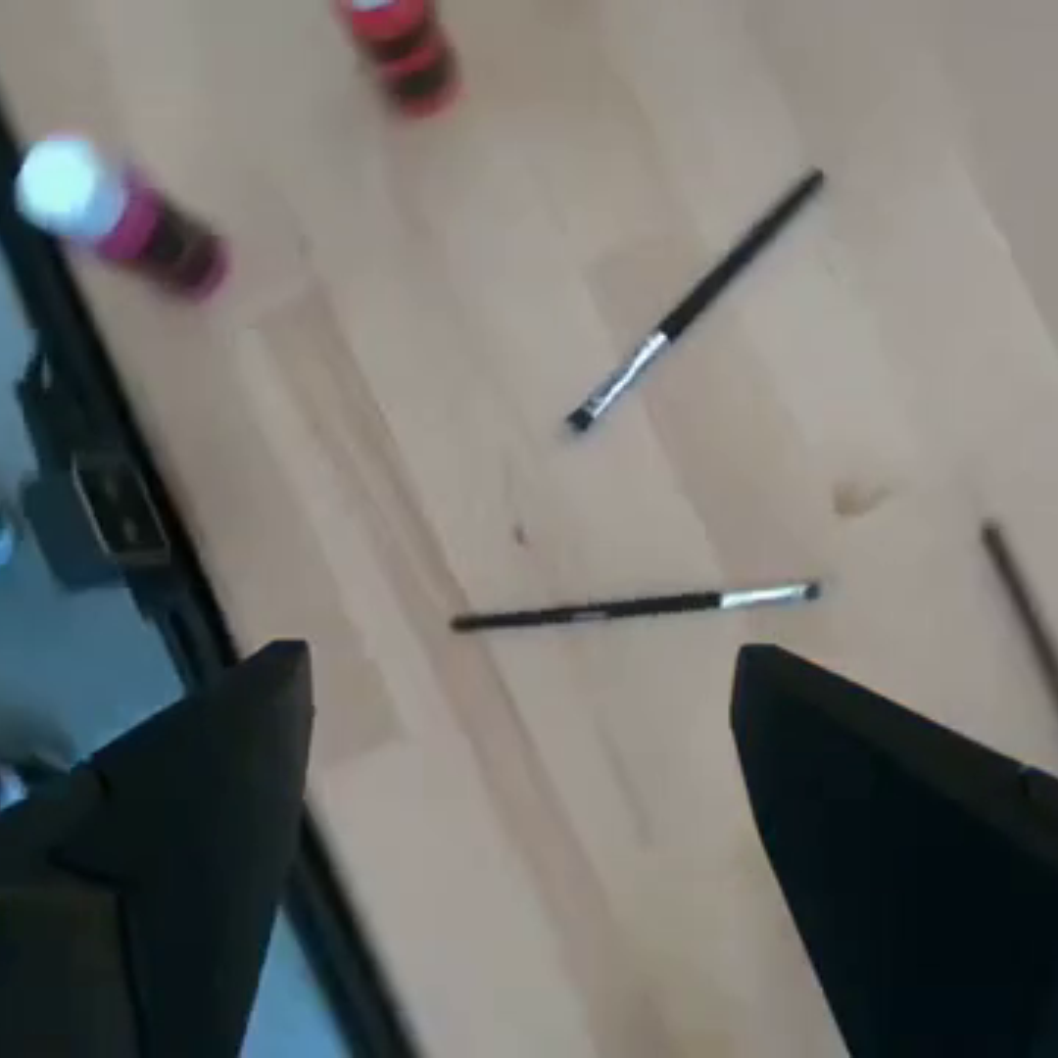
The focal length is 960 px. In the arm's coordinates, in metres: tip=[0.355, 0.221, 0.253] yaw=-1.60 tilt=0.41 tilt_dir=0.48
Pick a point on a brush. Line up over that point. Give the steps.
Brush: pixel (639, 609)
Spot straight below the gripper: (613, 565)
Error right in the picture ≈ 0.009 m
Error up in the picture ≈ -0.017 m
Picture right, in the arm's axes = (cos(yaw), sin(yaw)) = (cos(-1.60), sin(-1.60)) = (-0.029, -1.000)
Picture up, in the arm's axes = (-sin(yaw), cos(yaw)) = (1.000, -0.029)
Move = error right · picture right + error up · picture up = 0.009 · (-0.029, -1.000) + (-0.017) · (1.000, -0.029) = (-0.017, -0.009) m
Goal = tip + move = (0.355, 0.221) + (-0.017, -0.009) = (0.338, 0.212) m
Length of the move = √((-0.017)² + (-0.009)²) = 0.019 m
Lined up already (within 0.02 m)? 0.019 < 0.02, so yes
